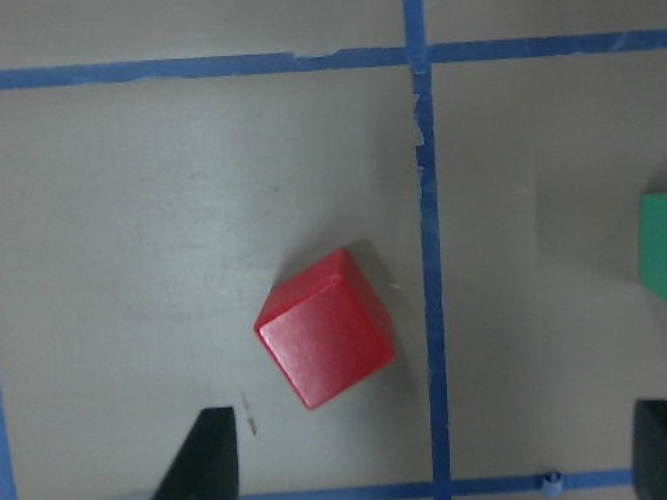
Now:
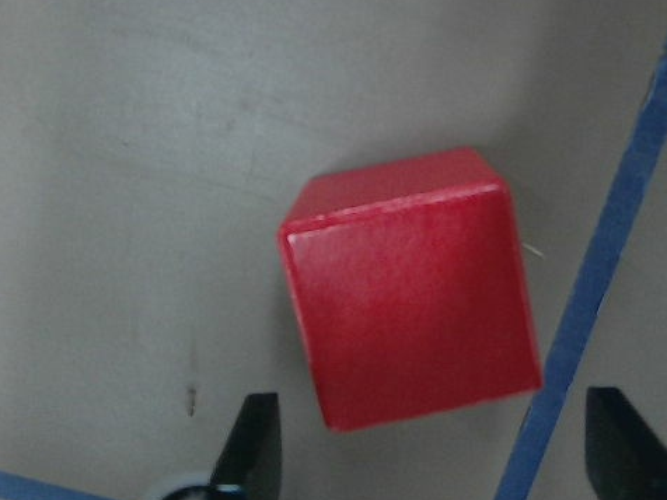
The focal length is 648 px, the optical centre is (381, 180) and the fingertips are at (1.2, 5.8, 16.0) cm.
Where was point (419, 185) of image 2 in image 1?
[311, 283]
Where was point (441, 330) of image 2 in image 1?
[337, 345]
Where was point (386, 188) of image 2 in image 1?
[298, 288]
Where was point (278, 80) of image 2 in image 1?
[237, 249]
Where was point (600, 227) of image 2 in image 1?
[424, 262]
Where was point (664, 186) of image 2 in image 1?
[447, 231]
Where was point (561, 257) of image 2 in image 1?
[411, 284]
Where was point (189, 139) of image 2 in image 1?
[205, 292]
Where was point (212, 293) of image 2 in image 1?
[243, 366]
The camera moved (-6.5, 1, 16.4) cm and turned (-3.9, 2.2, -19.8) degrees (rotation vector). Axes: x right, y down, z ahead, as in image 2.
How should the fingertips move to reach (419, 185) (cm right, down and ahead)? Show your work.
Same point in image 1: (311, 283)
Lens distortion: small
With the camera's turn undone = (311, 283) rotated by (3.9, -2.2, 19.8) degrees = (264, 206)
Disparity in x = 264 - 419 = -155 px
Pixels from centre = 264 - 381 = -117 px
Depth = (focal length · move right - pixels from centre · move ahead) / disparity = (648 · (-6.5) - (-117) · 16.4) / (-155) = (-4212 - (-1918.8)) / (-155) = -2293.2 / (-155) = 14.8 cm
Right of the camera = (x - centre x) · depth / focal length = (419 - 381) · 14.8 / 648 = 0.9 cm
Down from the camera = (y - centre y) · depth / focal length = (185 - 180) · 14.8 / 648 = 0.1 cm
Offset = (right, down, depth) - fingertips = (0.9, 0.1, 14.8) - (1.2, 5.8, 16.0) = (-0.3, -5.7, -1.2) cm
If I closed now, would that point be between the fingertips? no
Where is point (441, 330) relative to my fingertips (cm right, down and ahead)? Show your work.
Same point in image 1: (337, 345)
Lens distortion: small
With the camera's turn undone = (337, 345) rotated by (3.9, -2.2, 19.8) degrees = (268, 272)
Disparity in x = 268 - 441 = -173 px
Pixels from centre = 268 - 381 = -113 px
Depth = (focal length · move right - pixels from centre · move ahead) / disparity = (648 · (-6.5) - (-113) · 16.4) / (-173) = (-4212 - (-1853.2)) / (-173) = -2358.8 / (-173) = 13.6 cm
Right of the camera = (x - centre x) · depth / focal length = (441 - 381) · 13.6 / 648 = 1.3 cm
Down from the camera = (y - centre y) · depth / focal length = (330 - 180) · 13.6 / 648 = 3.1 cm
Offset = (right, down, depth) - fingertips = (1.3, 3.1, 13.6) - (1.2, 5.8, 16.0) = (0.1, -2.7, -2.4) cm
If I closed now, would that point be between the fingertips? no
